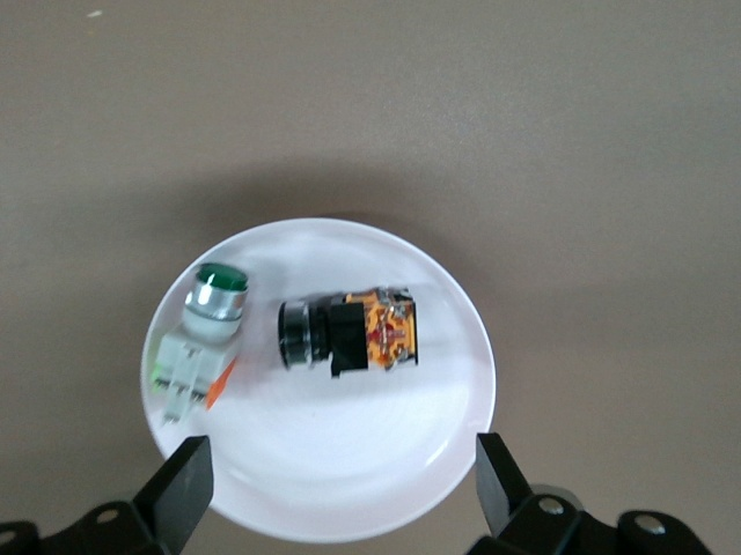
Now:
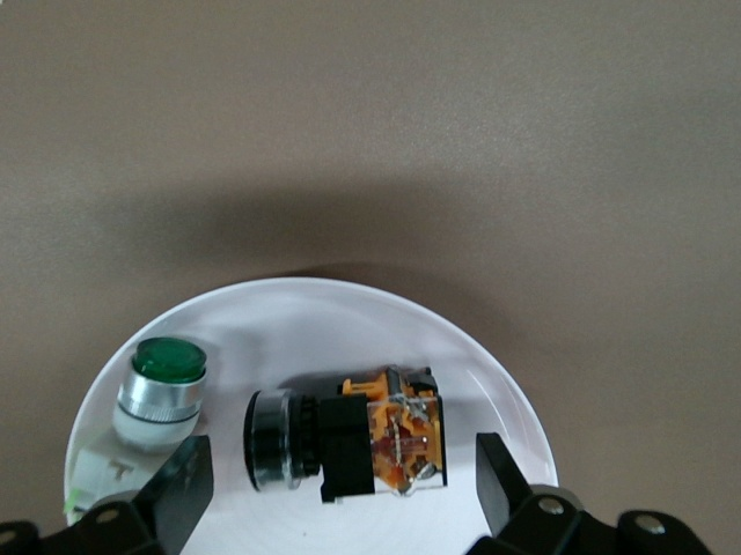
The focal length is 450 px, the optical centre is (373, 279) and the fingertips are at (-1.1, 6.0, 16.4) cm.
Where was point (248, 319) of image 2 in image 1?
[275, 252]
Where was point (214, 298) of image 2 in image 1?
[252, 235]
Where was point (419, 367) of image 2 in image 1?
[400, 287]
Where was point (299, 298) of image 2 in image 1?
[313, 236]
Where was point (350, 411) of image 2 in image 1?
[352, 311]
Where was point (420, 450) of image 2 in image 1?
[400, 340]
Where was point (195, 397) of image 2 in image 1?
[241, 304]
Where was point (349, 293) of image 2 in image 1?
[350, 231]
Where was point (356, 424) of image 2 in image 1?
[356, 320]
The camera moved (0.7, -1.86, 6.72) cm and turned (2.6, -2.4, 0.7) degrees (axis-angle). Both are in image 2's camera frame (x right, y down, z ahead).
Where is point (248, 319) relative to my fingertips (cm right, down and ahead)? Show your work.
Same point in image 1: (275, 252)
Lens distortion: small
With the camera's turn undone = (275, 252) rotated by (-2.6, 2.4, -0.7) degrees = (295, 274)
Parallax in x = 295 - 248 = 47 px
Pixels from centre = 295 - 373 = -78 px
Depth = (focal length * move right - pixels from centre * move ahead) / parallax = (450 * 0.7 - (-78) * 6.72) / 47 = (315 - (-524.16)) / 47 = 839.16 / 47 = 17.9 cm
Right of the camera = (x - centre x) * depth / focal length = (248 - 373) * 17.9 / 450 = -5.0 cm
Down from the camera = (y - centre y) * depth / focal length = (319 - 279) * 17.9 / 450 = 1.6 cm
Offset = (right, down, depth) - fingertips = (-5.0, 1.6, 17.9) - (-1.1, 6.0, 16.4) = (-3.9, -4.4, 1.5) cm
If I closed now, would that point be between the fingertips? no
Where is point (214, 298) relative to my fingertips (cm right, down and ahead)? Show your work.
Same point in image 1: (252, 235)
Lens distortion: small
With the camera's turn undone = (252, 235) rotated by (-2.6, 2.4, -0.7) degrees = (272, 257)
Parallax in x = 272 - 214 = 58 px
Pixels from centre = 272 - 373 = -101 px
Depth = (focal length * move right - pixels from centre * move ahead) / parallax = (450 * 0.7 - (-101) * 6.72) / 58 = (315 - (-678.72)) / 58 = 993.72 / 58 = 17.1 cm
Right of the camera = (x - centre x) * depth / focal length = (214 - 373) * 17.1 / 450 = -6.0 cm
Down from the camera = (y - centre y) * depth / focal length = (298 - 279) * 17.1 / 450 = 0.7 cm
Offset = (right, down, depth) - fingertips = (-6.0, 0.7, 17.1) - (-1.1, 6.0, 16.4) = (-4.9, -5.3, 0.7) cm
If I closed now, would that point be between the fingertips? no
